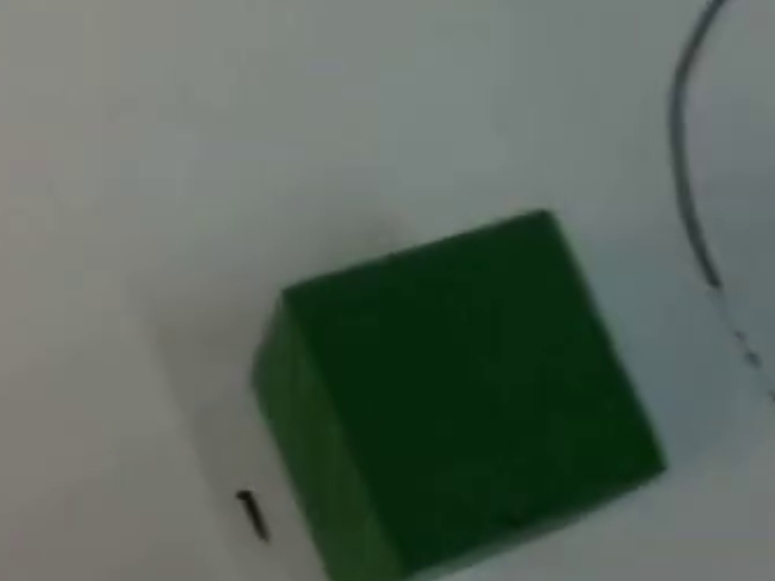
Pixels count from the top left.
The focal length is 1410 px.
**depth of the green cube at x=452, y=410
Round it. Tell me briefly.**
The z-distance from the camera to the green cube at x=452, y=410 is 23 centimeters.

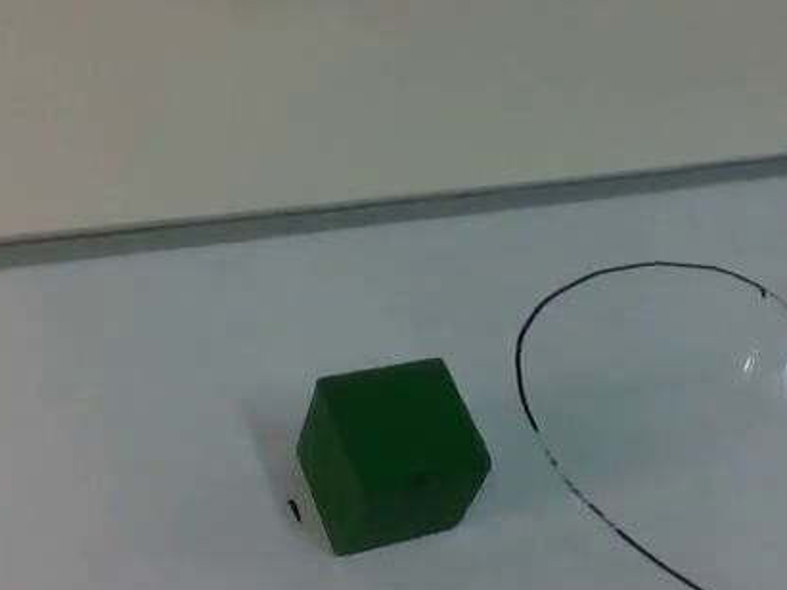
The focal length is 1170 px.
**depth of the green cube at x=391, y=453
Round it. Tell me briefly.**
The z-distance from the camera to the green cube at x=391, y=453 is 40 centimeters.

